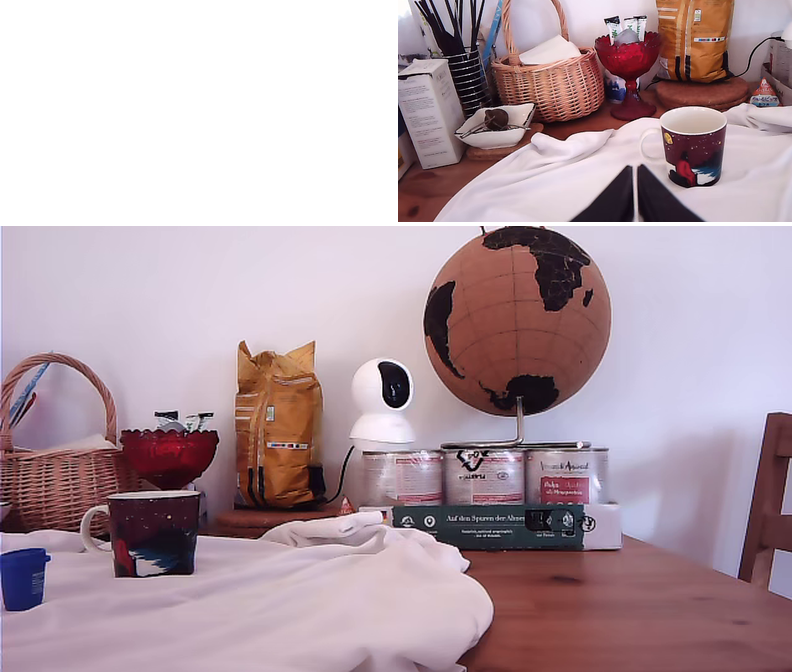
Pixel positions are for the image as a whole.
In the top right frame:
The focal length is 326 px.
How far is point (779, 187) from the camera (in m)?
0.391
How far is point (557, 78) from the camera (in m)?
0.584
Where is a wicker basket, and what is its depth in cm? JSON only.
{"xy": [548, 81], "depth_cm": 58.2}
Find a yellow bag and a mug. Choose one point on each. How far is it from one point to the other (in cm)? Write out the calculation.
Yellow bag: pixel (694, 16), depth ≈ 62.0 cm
Mug: pixel (694, 147), depth ≈ 38.4 cm
Difference in the image plane ≈ 22.0 cm
Depth difference = 62.0 - 38.4 = 23.6 cm
Straight-line distance = sqrt(difference in the image plane^2 + depth difference^2) = sqrt(22.0^2 + 23.6^2) = 32.3 cm
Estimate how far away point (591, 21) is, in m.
0.737
